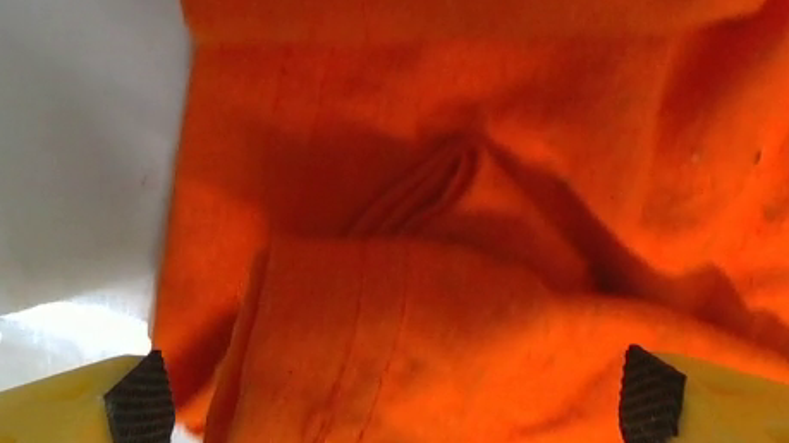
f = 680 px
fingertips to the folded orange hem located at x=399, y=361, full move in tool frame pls 0.001m right, 0.001m up and 0.004m forward
